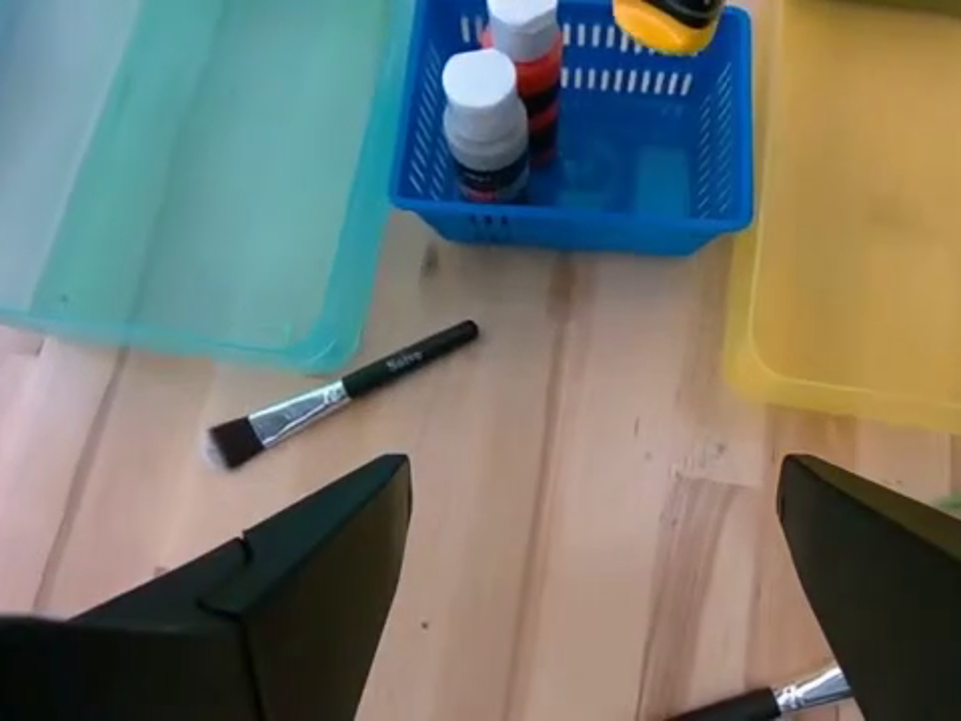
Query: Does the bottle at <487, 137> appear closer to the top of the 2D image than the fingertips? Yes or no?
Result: Yes
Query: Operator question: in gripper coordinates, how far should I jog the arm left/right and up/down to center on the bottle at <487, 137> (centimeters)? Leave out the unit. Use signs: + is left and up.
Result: [3.1, 5.3]
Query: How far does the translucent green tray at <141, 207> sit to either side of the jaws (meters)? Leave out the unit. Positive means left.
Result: 0.217
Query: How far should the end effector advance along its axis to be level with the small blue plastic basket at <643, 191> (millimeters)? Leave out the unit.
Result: 247
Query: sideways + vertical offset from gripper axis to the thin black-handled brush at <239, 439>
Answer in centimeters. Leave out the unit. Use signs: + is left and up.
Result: [14.9, -7.7]
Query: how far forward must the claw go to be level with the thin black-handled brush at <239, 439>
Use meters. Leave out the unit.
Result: 0.170
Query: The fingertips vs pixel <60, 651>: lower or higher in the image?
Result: Higher
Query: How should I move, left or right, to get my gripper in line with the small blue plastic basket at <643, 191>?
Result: right
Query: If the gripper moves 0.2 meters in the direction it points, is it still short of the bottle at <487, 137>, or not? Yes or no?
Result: No
